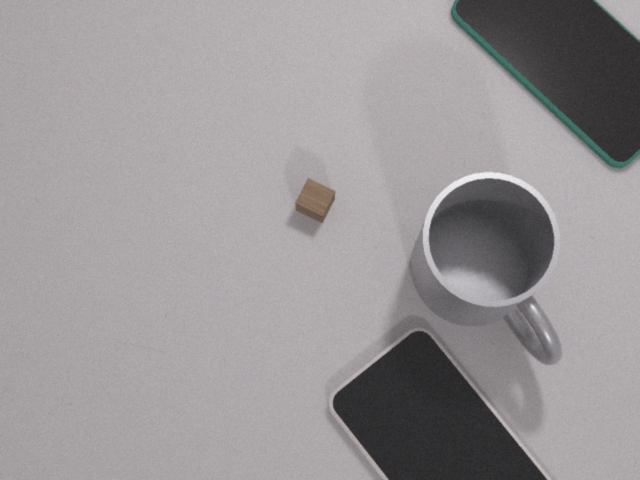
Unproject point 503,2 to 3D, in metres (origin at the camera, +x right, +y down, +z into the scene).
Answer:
(0.113, -0.146, 0.666)

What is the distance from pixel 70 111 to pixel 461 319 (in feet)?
0.875

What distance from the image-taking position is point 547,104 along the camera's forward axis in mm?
654

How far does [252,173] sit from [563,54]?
0.202 metres

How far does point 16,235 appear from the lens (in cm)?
64.4

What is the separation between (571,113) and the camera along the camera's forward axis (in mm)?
651

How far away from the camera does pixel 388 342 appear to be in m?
0.631

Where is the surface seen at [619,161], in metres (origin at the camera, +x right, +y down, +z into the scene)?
(0.178, -0.047, 0.645)

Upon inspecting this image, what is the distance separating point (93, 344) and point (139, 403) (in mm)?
44

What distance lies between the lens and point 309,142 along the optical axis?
65.6 centimetres

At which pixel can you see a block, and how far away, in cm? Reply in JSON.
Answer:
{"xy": [315, 200], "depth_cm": 62.8}

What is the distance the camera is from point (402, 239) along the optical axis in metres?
0.643

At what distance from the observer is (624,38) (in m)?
0.661

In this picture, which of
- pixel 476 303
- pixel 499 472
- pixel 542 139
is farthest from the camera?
pixel 542 139

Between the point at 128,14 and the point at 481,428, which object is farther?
the point at 128,14

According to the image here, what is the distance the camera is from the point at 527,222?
60.8 centimetres

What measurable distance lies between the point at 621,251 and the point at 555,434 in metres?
0.115

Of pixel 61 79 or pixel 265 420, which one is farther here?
pixel 61 79
